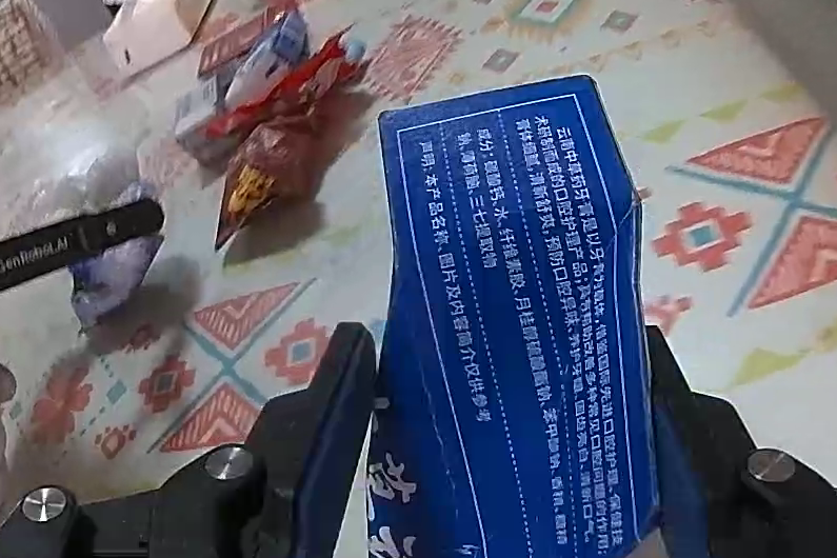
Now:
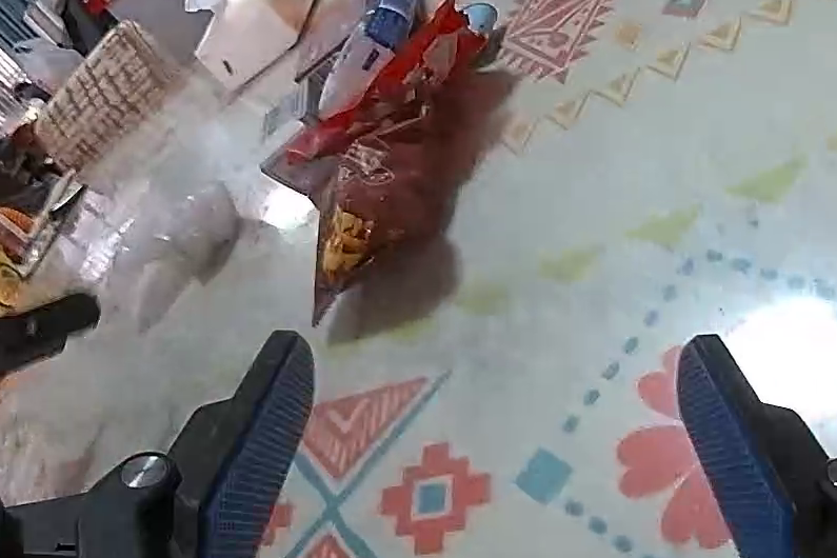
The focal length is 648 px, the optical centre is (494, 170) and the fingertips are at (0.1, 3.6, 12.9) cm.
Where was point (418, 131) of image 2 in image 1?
[306, 124]
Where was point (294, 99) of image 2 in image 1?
[204, 90]
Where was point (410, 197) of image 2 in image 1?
[297, 167]
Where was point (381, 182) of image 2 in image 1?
[279, 154]
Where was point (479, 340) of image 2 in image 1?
[338, 259]
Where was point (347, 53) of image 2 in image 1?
[254, 61]
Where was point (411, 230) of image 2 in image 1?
[294, 190]
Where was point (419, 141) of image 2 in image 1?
[305, 132]
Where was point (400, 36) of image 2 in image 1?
[296, 55]
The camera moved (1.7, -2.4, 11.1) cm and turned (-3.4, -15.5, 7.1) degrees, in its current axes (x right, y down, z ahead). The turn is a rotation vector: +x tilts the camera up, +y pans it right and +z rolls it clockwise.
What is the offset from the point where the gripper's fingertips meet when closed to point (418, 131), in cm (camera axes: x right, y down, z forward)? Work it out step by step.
Same point in image 1: (306, 124)
Lens distortion: too large to triangulate
Depth by eye ~ 24.5 cm
Right of the camera = (x - centre x) * depth / focal length = (418 - 494) * 24.5 / 648 = -2.9 cm
Down from the camera = (y - centre y) * depth / focal length = (131 - 170) * 24.5 / 648 = -1.5 cm
Offset = (right, down, depth) - fingertips = (-2.9, -1.5, 24.5) - (0.1, 3.6, 12.9) = (-3.0, -5.1, 11.6) cm
Between the fingers? no
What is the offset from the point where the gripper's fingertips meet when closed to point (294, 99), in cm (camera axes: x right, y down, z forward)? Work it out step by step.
Same point in image 1: (204, 90)
Lens distortion: too large to triangulate
Depth by eye ~ 32.4 cm
Right of the camera ~ -10.4 cm
Down from the camera ~ -3.7 cm
Offset = (right, down, depth) - fingertips = (-10.4, -3.7, 32.4) - (0.1, 3.6, 12.9) = (-10.5, -7.3, 19.5) cm
Between the fingers? no
